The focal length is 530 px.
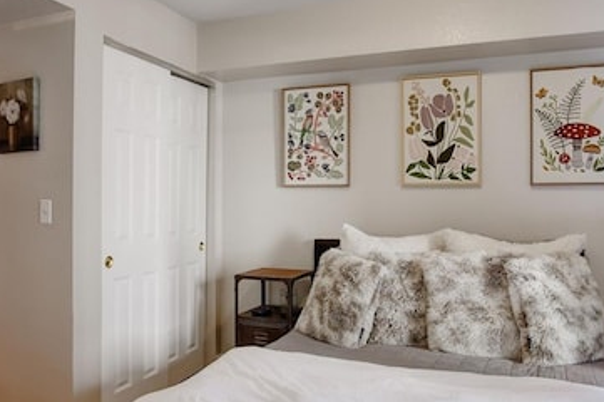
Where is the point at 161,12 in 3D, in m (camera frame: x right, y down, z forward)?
(-0.83, -1.10, 3.05)

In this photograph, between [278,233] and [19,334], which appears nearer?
[19,334]

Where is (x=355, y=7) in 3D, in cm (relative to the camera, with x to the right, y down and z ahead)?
(30, -111, 307)

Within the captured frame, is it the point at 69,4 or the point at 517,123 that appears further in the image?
the point at 517,123

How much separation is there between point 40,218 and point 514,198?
2.55 metres

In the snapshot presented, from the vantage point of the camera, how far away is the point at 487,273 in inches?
97.2

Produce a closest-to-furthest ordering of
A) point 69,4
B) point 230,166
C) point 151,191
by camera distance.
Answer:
point 69,4 → point 151,191 → point 230,166

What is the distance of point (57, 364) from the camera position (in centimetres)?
250

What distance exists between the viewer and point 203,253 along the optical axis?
3.66 m

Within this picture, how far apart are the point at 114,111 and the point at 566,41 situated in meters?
2.39

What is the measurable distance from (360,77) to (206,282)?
173 cm

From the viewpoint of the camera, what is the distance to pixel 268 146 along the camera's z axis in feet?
11.8

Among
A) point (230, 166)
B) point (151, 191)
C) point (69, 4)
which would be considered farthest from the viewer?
point (230, 166)

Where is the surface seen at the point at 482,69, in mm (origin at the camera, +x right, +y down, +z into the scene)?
(1045, -765, 3144)

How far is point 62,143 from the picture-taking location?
97.6 inches

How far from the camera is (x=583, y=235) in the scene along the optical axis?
8.99ft

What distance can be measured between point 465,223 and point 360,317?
1.05m

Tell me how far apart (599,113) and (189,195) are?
2.44 metres

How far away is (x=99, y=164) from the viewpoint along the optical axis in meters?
2.61

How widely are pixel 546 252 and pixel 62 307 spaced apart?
2.35m

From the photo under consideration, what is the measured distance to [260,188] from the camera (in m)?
3.62

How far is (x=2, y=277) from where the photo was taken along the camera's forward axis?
2641mm

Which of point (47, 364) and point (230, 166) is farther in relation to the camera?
point (230, 166)
